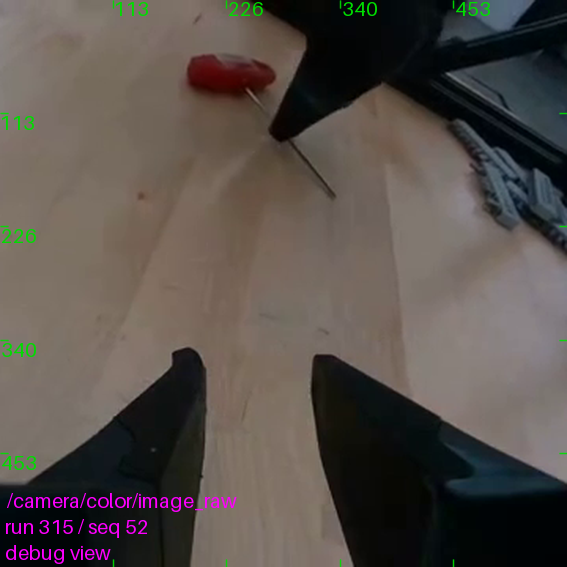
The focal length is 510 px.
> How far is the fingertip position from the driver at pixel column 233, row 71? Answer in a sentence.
The distance separating the driver at pixel column 233, row 71 from the fingertips is 27.2 centimetres.
